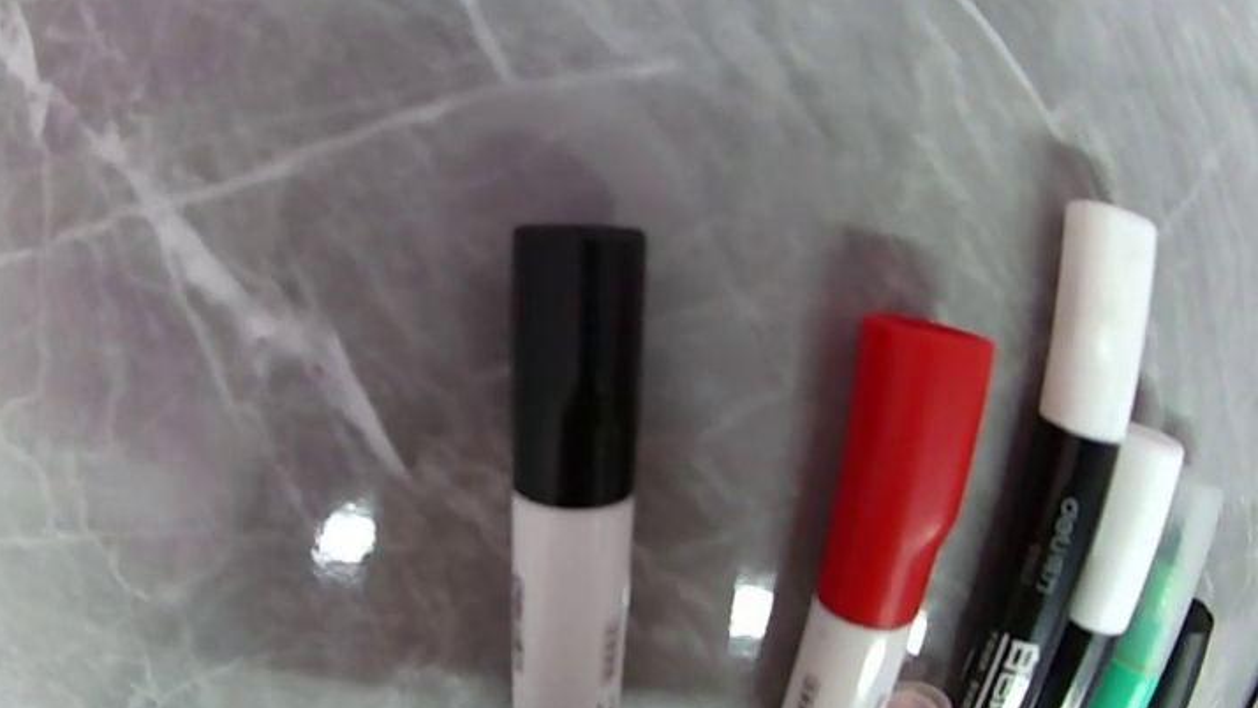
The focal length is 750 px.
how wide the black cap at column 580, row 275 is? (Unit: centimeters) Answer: Best guess: 1.3 centimeters.
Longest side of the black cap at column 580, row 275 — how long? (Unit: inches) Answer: Around 1.2 inches, longest side.
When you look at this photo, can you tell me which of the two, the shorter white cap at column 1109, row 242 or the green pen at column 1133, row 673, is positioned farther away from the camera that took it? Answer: Probably the green pen.
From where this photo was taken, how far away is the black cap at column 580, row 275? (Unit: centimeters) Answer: That's 7.3 centimeters.
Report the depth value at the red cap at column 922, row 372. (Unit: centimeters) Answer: Estimated at 7.6 centimeters.
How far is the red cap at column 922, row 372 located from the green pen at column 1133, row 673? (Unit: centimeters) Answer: Straight line: 8.1 centimeters.
